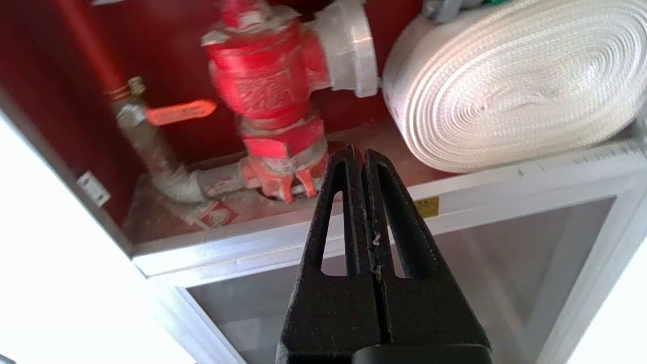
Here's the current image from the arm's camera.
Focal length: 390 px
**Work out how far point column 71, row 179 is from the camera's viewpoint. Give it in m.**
0.381 m

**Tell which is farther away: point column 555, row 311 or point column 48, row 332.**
point column 48, row 332

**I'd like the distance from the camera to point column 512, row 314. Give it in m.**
0.666 m

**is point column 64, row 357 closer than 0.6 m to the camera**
no

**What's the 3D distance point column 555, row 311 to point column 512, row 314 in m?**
0.083 m

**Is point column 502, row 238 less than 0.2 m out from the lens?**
no

